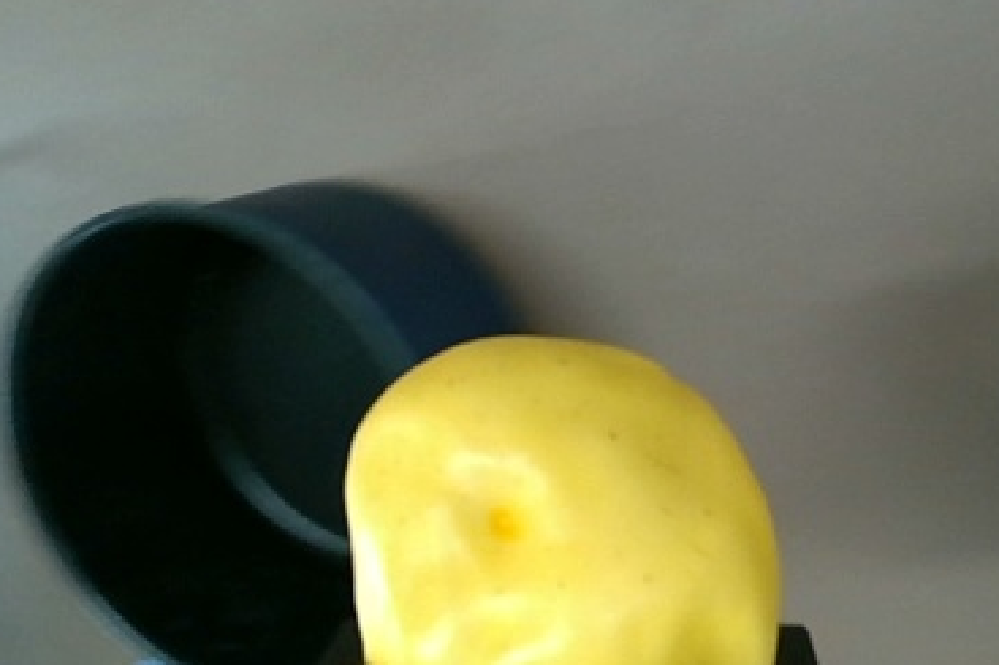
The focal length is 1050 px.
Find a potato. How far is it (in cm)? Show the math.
Location: (560, 628)
Endpoints: (359, 639), (777, 639)
Span in the image = 777 - 359 = 418 px
Real span: about 5.6 cm
Depth = focal length * real span / span in the image = 1050 * 5.6 / 418 = 14.1 cm
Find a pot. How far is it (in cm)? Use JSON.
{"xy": [221, 427], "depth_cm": 41.9}
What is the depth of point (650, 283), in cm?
36.6
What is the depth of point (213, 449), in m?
0.417
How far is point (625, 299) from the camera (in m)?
0.370
